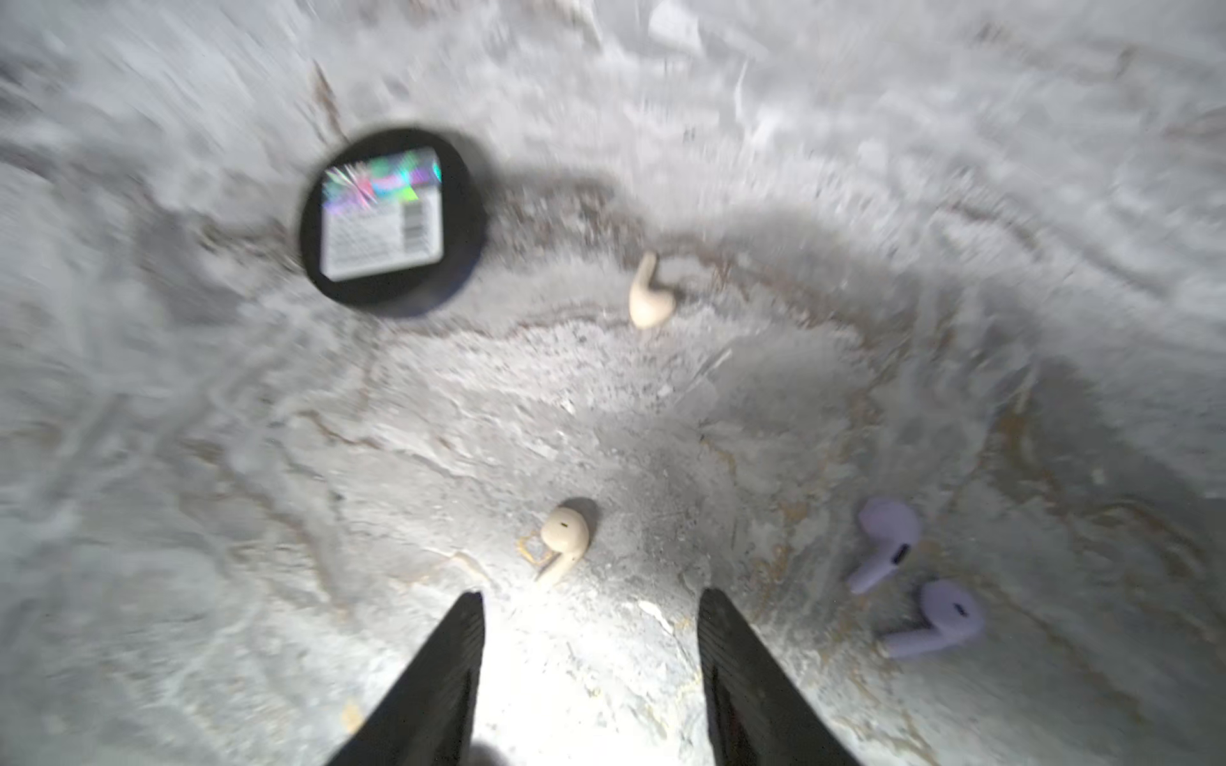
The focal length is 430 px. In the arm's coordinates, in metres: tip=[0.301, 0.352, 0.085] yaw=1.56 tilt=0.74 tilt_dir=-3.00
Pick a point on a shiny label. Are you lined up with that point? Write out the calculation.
Shiny label: pixel (391, 222)
Going straight down, the gripper lands at: (621, 568)
Offset right in the picture ≈ -0.096 m
Offset up in the picture ≈ 0.131 m
Picture right, in the arm's axes = (cos(yaw), sin(yaw)) = (cos(1.56), sin(1.56)) = (0.011, 1.000)
Picture up, in the arm's axes = (-sin(yaw), cos(yaw)) = (-1.000, 0.011)
Move = offset right · picture right + offset up · picture up = -0.096 · (0.011, 1.000) + 0.131 · (-1.000, 0.011) = (-0.132, -0.095) m
Target = tip + move = (0.301, 0.352) + (-0.132, -0.095) = (0.169, 0.257) m
Distance to move = √((-0.132)² + (-0.095)²) = 0.163 m
Lined up (within 0.02 m)? 0.163 ≥ 0.02, so no
